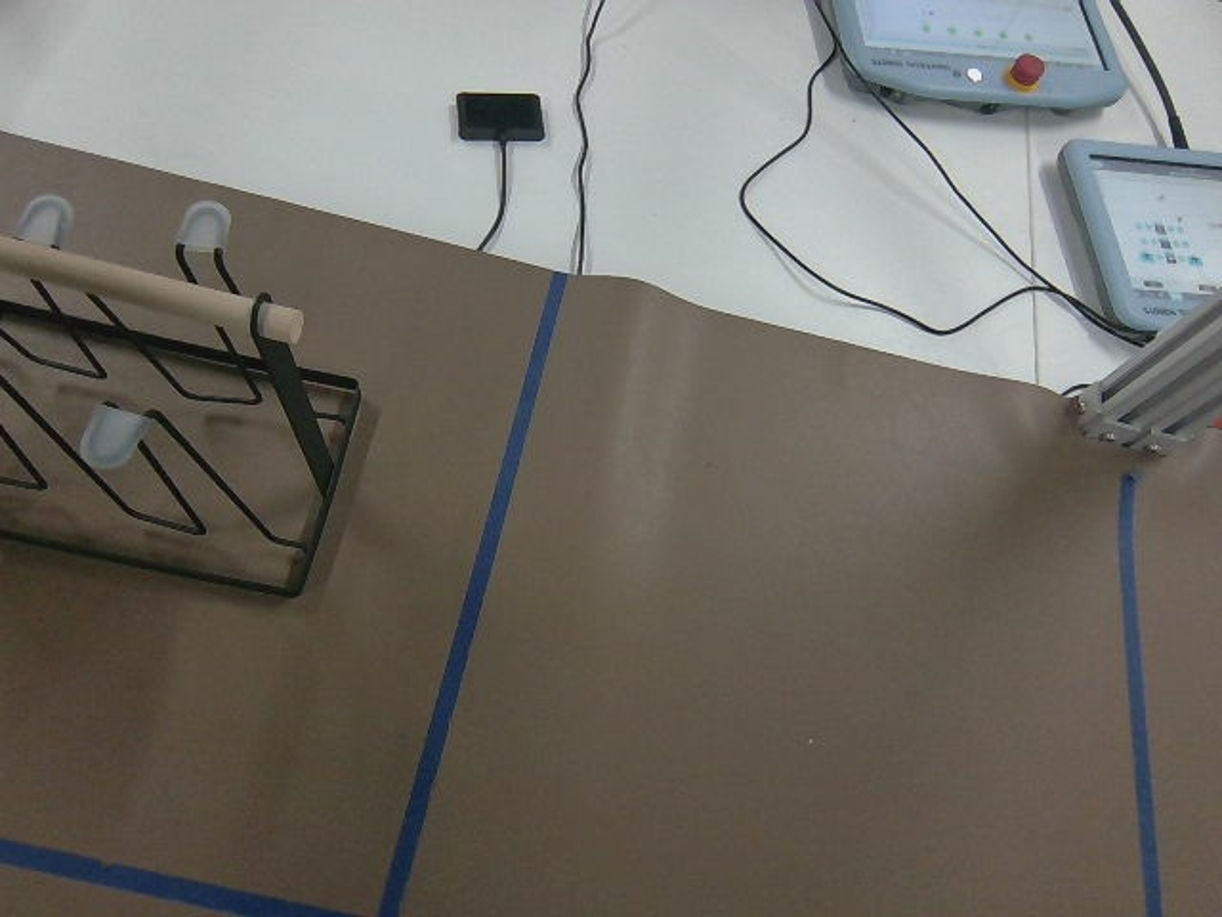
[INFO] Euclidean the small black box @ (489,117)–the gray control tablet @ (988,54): 0.503 m
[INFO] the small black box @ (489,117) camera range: 0.767 m
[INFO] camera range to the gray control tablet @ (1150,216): 0.816 m
